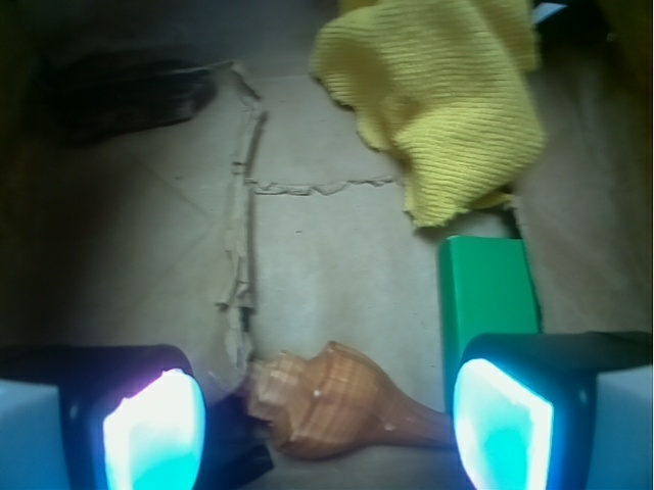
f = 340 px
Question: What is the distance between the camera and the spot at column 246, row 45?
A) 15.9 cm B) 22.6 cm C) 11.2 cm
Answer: A) 15.9 cm

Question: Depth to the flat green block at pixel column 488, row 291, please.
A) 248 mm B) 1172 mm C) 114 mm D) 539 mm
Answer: C) 114 mm

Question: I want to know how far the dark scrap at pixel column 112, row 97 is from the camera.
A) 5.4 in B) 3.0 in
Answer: A) 5.4 in

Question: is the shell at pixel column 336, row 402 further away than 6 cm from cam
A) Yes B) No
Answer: A) Yes

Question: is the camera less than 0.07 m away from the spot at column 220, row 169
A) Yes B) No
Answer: B) No

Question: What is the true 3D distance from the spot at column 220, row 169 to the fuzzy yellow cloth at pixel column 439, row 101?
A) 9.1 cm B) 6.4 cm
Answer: A) 9.1 cm

